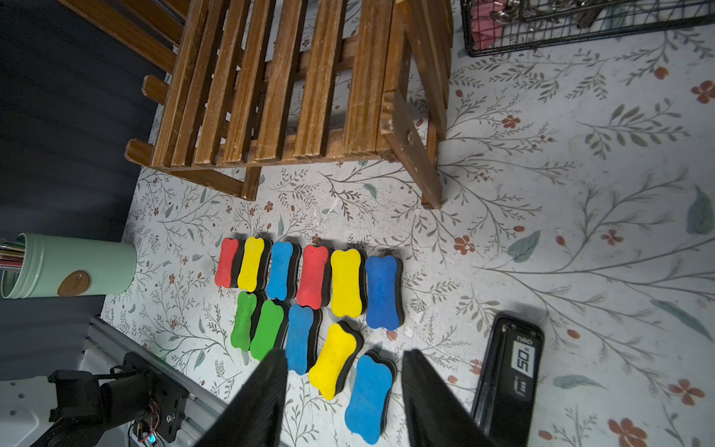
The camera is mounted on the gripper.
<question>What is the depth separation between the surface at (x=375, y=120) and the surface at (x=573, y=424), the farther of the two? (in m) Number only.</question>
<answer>0.040</answer>
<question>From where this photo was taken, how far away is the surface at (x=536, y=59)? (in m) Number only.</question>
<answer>0.259</answer>
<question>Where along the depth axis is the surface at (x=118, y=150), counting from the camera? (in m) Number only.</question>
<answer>0.615</answer>
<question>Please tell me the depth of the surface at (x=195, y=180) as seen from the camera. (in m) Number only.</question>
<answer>0.339</answer>
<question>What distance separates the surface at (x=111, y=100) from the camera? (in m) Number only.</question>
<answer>0.598</answer>
